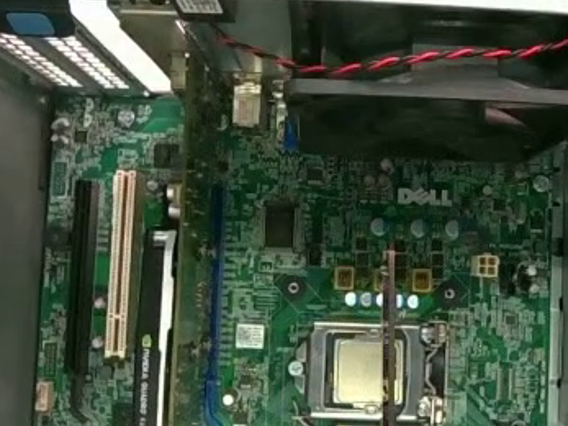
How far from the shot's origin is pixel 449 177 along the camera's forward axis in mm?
311

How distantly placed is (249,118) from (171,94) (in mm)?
52

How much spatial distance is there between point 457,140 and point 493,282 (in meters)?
0.099

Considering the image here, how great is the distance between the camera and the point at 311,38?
178mm

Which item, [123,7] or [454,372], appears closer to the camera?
[123,7]

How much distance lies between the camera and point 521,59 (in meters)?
0.170

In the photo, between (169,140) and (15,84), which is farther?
(169,140)

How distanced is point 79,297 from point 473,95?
8.35 inches

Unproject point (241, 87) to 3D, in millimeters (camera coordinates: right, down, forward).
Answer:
(-18, -56, 295)

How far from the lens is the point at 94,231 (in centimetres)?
31.6

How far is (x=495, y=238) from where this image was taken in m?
0.307

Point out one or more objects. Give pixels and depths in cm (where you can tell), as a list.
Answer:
- ram (390,346)
- processor socket (362,374): 30.0 cm

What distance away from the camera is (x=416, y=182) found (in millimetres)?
312

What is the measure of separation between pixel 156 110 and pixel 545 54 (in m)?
0.204

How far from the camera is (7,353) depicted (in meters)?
0.295

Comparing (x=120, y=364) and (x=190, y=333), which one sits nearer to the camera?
(x=190, y=333)

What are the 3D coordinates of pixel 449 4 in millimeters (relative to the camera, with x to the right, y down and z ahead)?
(41, -52, 159)

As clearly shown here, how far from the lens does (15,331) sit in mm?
303
